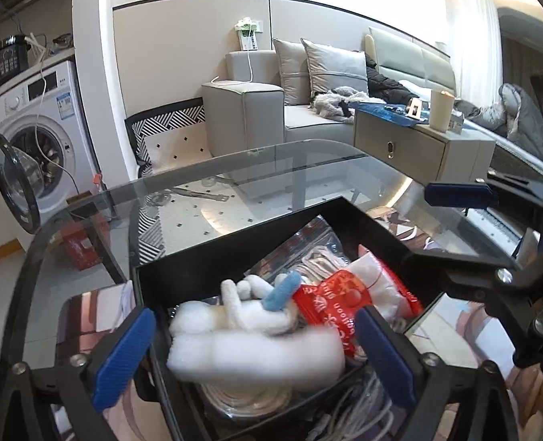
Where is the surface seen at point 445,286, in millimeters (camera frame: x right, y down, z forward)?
(73, 26, 81)

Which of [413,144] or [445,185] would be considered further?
[413,144]

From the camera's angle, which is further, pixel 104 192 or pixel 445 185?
pixel 104 192

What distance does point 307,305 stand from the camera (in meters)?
0.144

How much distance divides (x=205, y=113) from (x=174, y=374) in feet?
5.290

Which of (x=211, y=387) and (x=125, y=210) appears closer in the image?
(x=211, y=387)

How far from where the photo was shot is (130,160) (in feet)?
3.877

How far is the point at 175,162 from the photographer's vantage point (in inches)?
62.68

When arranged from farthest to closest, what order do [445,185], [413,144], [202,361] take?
[413,144] → [445,185] → [202,361]

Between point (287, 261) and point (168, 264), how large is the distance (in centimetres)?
8.7

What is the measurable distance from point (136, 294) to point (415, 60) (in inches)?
113.40

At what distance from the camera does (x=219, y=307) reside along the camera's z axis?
0.515ft

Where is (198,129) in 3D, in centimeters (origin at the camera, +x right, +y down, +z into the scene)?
(-48.6, -63.0, 155.6)

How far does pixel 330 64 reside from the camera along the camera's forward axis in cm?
122.5

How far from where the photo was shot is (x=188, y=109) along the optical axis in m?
1.437

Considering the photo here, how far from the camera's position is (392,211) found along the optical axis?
12.50 inches

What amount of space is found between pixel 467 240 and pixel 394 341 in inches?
12.23

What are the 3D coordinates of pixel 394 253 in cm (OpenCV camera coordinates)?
(9.1, 2.3, 16.5)

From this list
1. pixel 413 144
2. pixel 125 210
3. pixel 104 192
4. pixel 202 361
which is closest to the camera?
pixel 202 361

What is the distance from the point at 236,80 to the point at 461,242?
149.3cm

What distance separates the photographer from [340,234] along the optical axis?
0.698 feet

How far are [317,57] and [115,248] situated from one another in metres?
1.463

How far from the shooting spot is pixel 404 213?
318 millimetres
